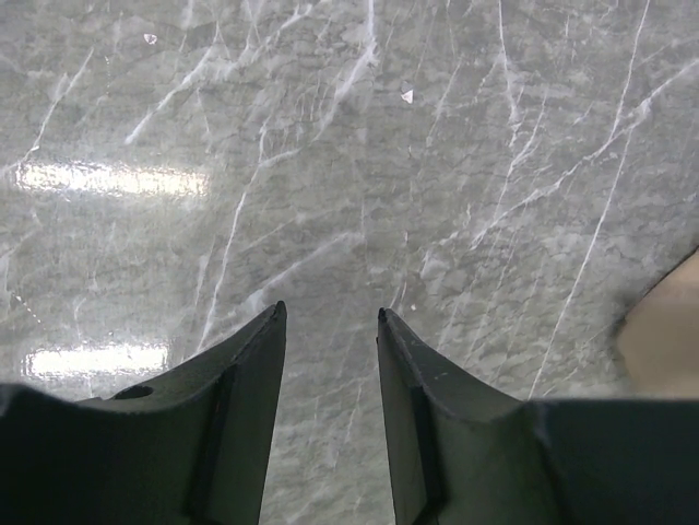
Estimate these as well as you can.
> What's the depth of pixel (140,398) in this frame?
Somewhere near 2.8 inches.
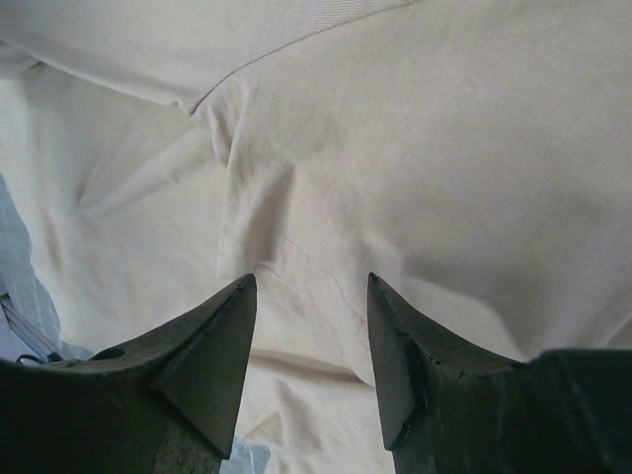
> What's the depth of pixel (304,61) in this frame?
Somewhere near 6.6 inches.
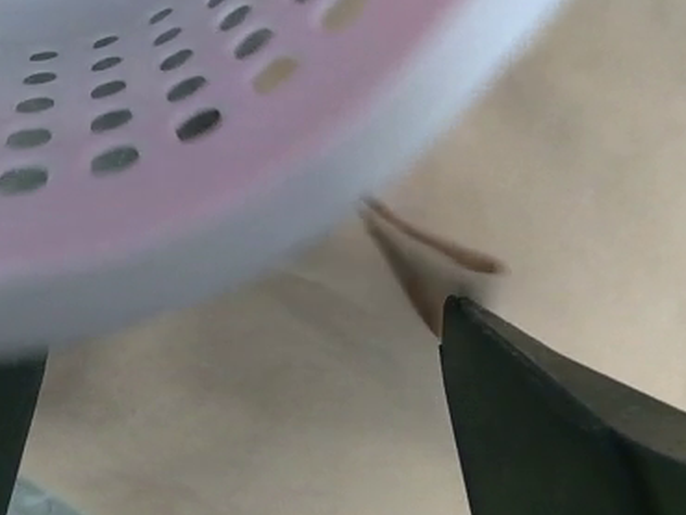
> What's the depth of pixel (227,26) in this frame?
Somewhere near 4.3 inches.
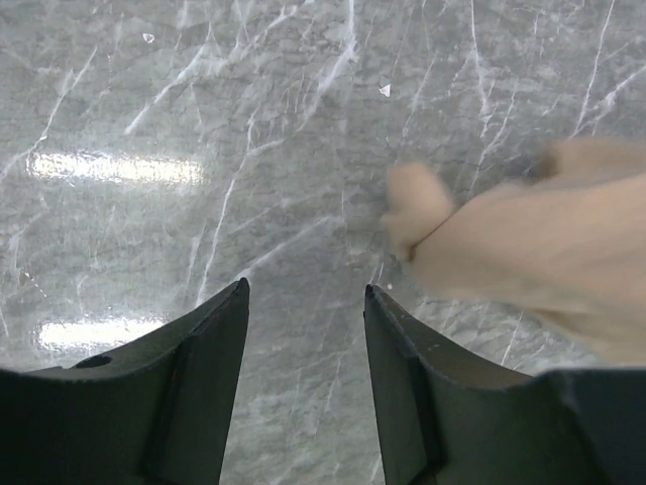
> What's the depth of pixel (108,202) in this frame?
Somewhere near 10.7 inches.
